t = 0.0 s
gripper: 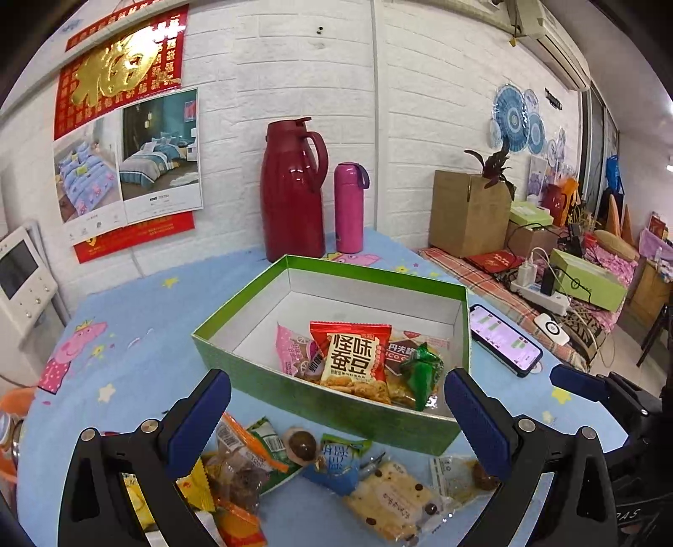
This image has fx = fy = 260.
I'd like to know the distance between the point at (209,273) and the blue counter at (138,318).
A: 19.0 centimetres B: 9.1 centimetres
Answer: A
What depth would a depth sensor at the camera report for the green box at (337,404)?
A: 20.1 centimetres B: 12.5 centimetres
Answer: A
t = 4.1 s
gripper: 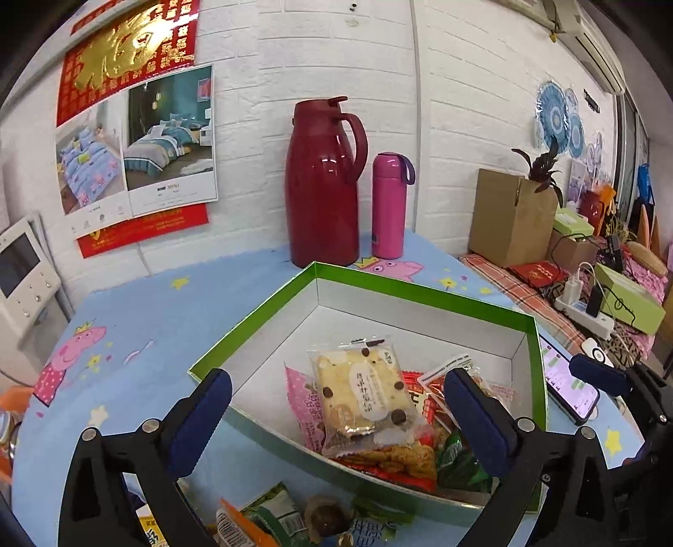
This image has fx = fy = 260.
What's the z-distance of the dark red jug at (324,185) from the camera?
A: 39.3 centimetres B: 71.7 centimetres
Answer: A
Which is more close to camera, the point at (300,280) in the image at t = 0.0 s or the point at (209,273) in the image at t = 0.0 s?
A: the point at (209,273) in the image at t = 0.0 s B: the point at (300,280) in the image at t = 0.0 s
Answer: B
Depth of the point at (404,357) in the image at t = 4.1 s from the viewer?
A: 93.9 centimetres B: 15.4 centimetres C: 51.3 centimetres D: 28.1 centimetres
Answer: D
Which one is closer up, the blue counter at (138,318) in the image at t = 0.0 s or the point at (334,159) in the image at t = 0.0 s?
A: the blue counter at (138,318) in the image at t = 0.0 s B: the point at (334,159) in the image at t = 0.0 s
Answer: A
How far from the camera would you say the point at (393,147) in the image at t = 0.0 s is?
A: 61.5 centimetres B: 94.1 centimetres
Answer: A
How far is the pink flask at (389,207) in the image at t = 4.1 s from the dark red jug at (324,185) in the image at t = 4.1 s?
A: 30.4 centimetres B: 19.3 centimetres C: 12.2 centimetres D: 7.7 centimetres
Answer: C
